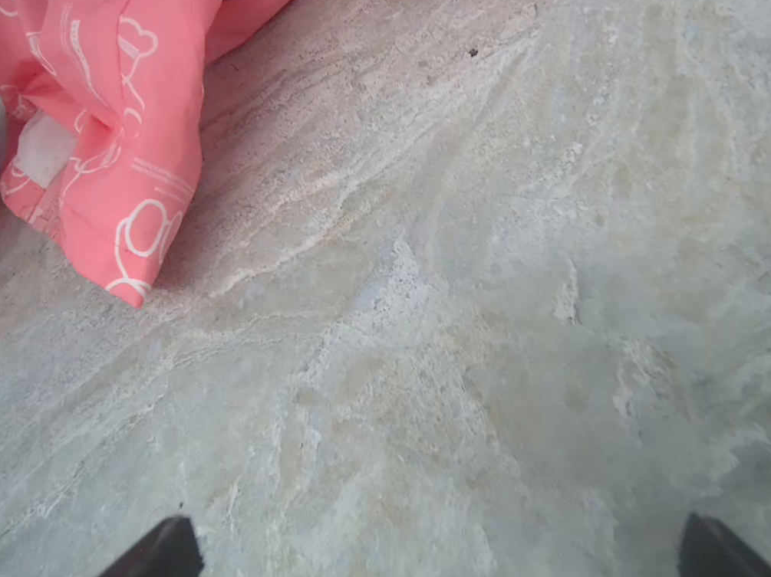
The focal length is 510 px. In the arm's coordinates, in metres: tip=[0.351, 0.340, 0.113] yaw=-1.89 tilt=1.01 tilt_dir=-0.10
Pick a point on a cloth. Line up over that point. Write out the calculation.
Cloth: at (87, 21)
Spot straight below the gripper: (526, 549)
Offset right in the picture ≈ -0.180 m
Offset up in the picture ≈ 0.214 m
Picture right, in the arm's axes = (cos(yaw), sin(yaw)) = (cos(-1.89), sin(-1.89)) = (-0.314, -0.949)
Picture up, in the arm's axes = (-sin(yaw), cos(yaw)) = (0.949, -0.314)
Move = offset right * picture right + offset up * picture up = -0.180 * (-0.314, -0.949) + 0.214 * (0.949, -0.314) = (0.260, 0.104) m
Target = tip + move = (0.351, 0.340) + (0.260, 0.104) = (0.611, 0.444) m
Length of the move = sqrt(0.260^2 + 0.104^2) = 0.280 m
Lined up already (within 0.02 m)? 0.280 >= 0.02, so no
